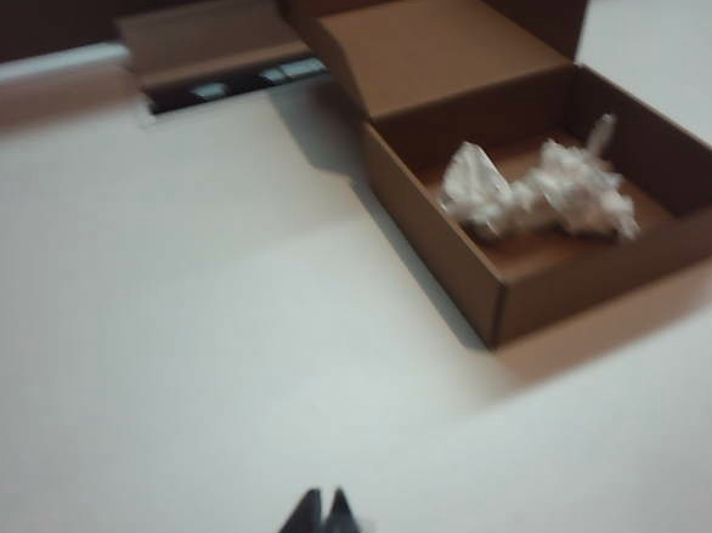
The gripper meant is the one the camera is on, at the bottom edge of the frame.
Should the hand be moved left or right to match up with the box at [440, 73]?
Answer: right
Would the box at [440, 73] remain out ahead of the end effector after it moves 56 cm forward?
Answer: no
